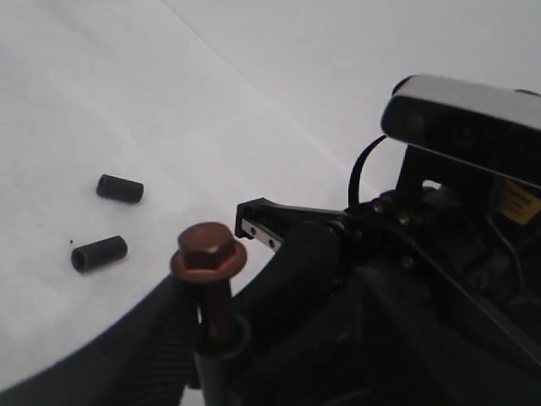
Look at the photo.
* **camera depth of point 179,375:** 101 mm
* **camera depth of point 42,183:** 318 mm
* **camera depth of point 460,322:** 151 mm
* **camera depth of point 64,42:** 474 mm
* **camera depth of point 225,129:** 557 mm
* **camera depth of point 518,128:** 142 mm
